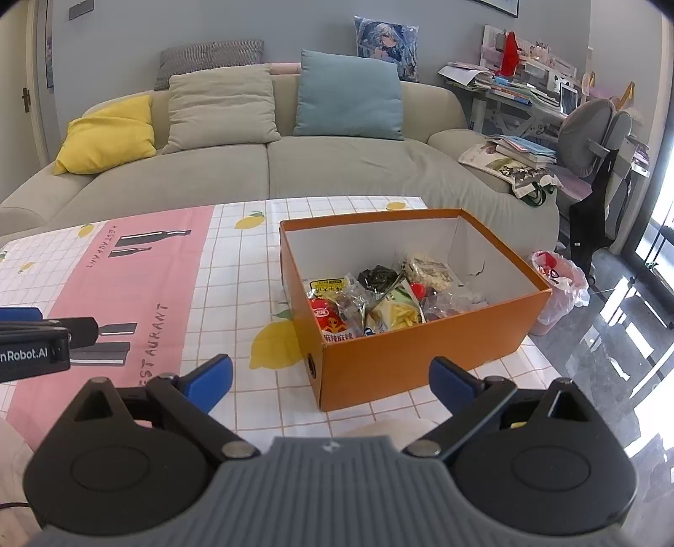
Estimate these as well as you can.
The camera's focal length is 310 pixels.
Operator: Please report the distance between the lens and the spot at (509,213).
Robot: 882 millimetres
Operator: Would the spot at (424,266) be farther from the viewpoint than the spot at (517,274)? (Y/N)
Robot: Y
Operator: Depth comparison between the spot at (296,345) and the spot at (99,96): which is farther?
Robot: the spot at (99,96)
